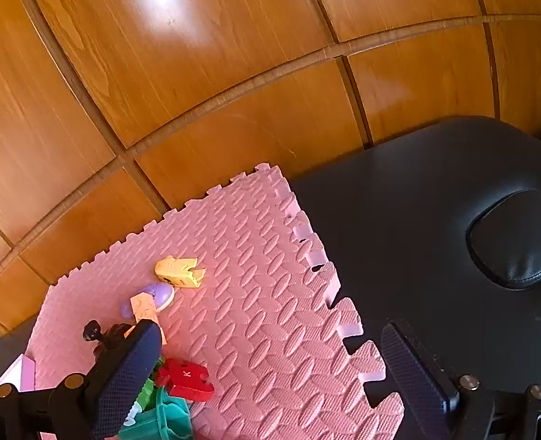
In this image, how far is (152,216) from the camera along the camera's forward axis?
49.4 centimetres

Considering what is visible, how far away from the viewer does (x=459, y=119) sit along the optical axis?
40.7cm

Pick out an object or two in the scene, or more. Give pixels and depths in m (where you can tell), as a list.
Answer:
- round cushion [523, 237]
- black padded table [486, 193]: 0.273 m
- red letter block [185, 379]: 0.191 m
- green toy [159, 425]: 0.155 m

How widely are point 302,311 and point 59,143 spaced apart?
46.4 centimetres

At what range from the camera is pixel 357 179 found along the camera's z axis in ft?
1.245

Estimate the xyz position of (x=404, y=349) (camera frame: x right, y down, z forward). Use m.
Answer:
(0.046, 0.043, 0.082)

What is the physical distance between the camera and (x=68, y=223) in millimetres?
459

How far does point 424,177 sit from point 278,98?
249 mm

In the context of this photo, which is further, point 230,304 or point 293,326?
point 230,304

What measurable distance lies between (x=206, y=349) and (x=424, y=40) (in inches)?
22.86

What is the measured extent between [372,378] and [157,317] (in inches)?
9.49

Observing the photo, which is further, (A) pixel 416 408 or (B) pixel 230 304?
(B) pixel 230 304

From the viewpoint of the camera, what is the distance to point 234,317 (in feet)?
0.853

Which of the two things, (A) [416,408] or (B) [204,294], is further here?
(B) [204,294]

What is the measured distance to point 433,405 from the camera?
5.8 centimetres

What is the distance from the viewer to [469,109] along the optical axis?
0.470m

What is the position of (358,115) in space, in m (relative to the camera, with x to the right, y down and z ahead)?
(0.151, -0.183, 0.457)

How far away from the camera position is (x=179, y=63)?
14.36 inches
